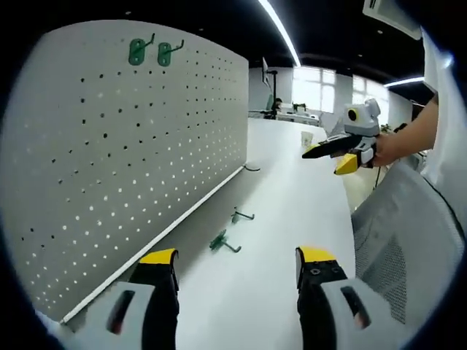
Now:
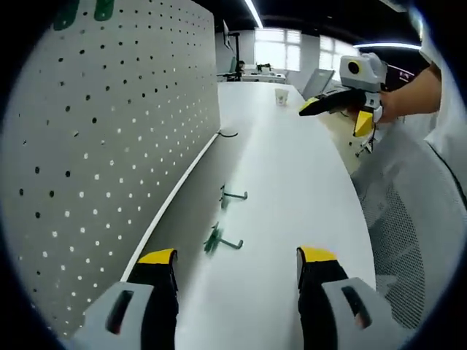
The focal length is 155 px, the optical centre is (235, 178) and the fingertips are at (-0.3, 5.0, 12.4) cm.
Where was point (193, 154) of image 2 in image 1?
[217, 180]
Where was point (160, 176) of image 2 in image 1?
[181, 195]
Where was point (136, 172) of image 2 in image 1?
[162, 188]
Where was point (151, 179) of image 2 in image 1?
[173, 195]
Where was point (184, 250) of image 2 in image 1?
[185, 254]
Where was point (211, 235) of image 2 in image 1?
[217, 237]
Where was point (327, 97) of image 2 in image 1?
[329, 143]
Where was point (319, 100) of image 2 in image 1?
[320, 146]
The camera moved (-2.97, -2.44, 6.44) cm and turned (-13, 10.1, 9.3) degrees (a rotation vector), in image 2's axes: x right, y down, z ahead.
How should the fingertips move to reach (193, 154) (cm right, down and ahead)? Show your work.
Same point in image 1: (217, 180)
Lens distortion: small
With the camera's turn undone = (217, 180) rotated by (13, -10.1, -9.3) degrees = (185, 149)
Shift in x = 185 - 193 = -8 px, too small to triangulate
Depth ≈ 31.8 cm
Right of the camera ≈ -9.0 cm
Down from the camera ≈ -5.2 cm
Offset = (right, down, depth) - fingertips = (-9.0, -5.2, 31.8) - (-0.3, 5.0, 12.4) = (-8.7, -10.2, 19.4) cm
Between the fingers? no
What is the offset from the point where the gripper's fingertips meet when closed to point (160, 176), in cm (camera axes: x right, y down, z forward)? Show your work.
Same point in image 1: (181, 195)
Lens distortion: too large to triangulate
Depth ≈ 22.1 cm
Right of the camera ≈ -11.8 cm
Down from the camera ≈ -0.3 cm
Offset = (right, down, depth) - fingertips = (-11.8, -0.3, 22.1) - (-0.3, 5.0, 12.4) = (-11.5, -5.3, 9.7) cm
Between the fingers? no
